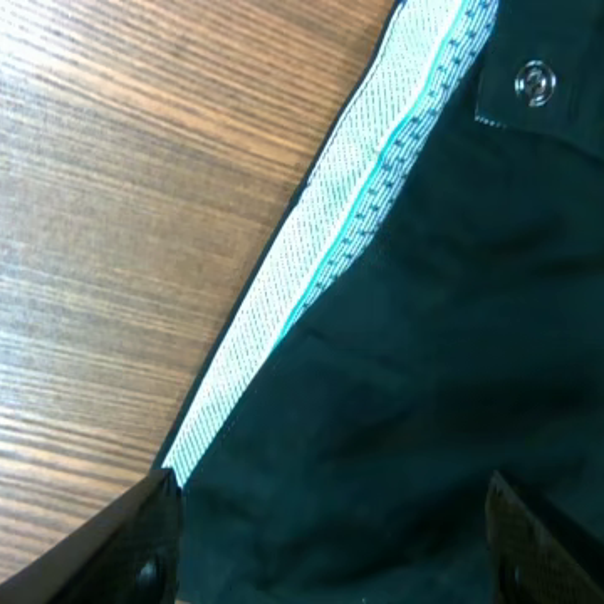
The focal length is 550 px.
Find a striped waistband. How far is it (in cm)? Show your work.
Location: (322, 252)
Edge pixels: (290, 213), (358, 252)
Apparent span = sqrt((358 - 290)^2 + (252 - 213)^2) = 78 px
Real span ≈ 3.0 cm
Depth = focal length * real span / apparent span = 550 * 3.0 / 78 = 21.2 cm
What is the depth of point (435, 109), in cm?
19.7
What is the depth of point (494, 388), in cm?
23.7
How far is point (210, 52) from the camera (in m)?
0.18
